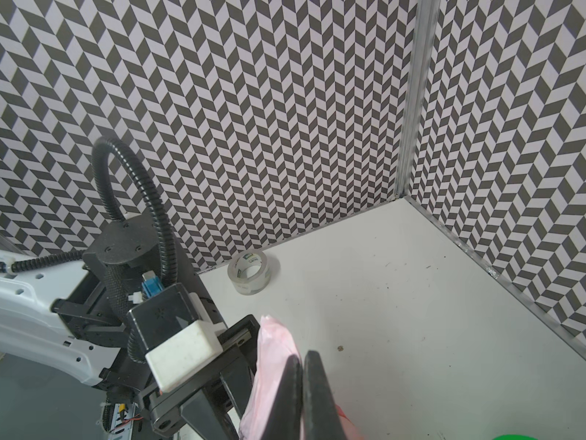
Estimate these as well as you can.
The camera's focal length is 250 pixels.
Question: What's nearer the camera in this picture, the point at (x=475, y=222) or the black ribbed conduit at (x=155, y=204)?
Answer: black ribbed conduit at (x=155, y=204)

Question: Farther one, the point at (x=41, y=153) or the blue connector at (x=149, y=286)?
Answer: point at (x=41, y=153)

Question: How far does the camera sit from the point at (x=529, y=137)? Give it in millimeters.
Answer: 431

Question: how far away is the point at (x=309, y=250) from the camera in this shot
Give it in millimeters.
Answer: 683

Question: How much distance separates the camera from the point at (x=205, y=418)? Give it in millimeters.
Answer: 162

Question: Let me know whether the point at (x=511, y=350) is farther from the camera than 900 millimeters. Reply YES or NO.
Answer: NO.

Question: Tell me how far into the scene the point at (x=100, y=65) sits, measured from the camera. Give it in millimeters.
Answer: 444

